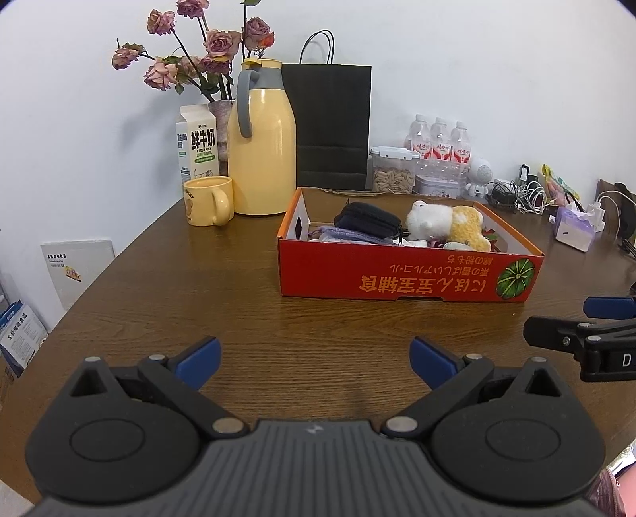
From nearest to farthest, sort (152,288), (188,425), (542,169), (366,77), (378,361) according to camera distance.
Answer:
(188,425), (378,361), (152,288), (366,77), (542,169)

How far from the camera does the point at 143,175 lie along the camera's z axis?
30.22 inches

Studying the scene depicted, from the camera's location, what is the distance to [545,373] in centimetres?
7.1

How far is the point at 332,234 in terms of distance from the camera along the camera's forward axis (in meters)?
0.360

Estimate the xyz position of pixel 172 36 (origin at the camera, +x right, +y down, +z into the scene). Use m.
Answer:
(-0.404, -0.645, 0.575)

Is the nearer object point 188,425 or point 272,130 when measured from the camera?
point 188,425

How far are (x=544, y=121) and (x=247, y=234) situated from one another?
1026mm

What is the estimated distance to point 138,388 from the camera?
0.262ft

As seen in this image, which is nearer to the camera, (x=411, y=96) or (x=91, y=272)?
(x=411, y=96)

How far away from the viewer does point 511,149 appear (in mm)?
757

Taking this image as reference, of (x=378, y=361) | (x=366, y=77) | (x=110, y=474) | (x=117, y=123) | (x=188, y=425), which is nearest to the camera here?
(x=110, y=474)

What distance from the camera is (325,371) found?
24.4cm

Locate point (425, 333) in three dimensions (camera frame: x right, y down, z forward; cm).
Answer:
(11.4, 7.0, 28.6)

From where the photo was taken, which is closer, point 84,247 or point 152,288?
point 152,288

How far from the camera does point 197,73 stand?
544 millimetres

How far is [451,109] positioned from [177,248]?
793mm

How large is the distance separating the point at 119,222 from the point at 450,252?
0.972m

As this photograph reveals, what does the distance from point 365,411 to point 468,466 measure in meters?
0.181

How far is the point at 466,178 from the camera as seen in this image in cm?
76.2

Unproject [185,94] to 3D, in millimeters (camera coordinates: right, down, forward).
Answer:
(-363, -475, 669)

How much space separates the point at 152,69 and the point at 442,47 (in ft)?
2.463

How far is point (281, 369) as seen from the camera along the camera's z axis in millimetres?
244

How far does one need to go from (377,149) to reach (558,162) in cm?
74.7
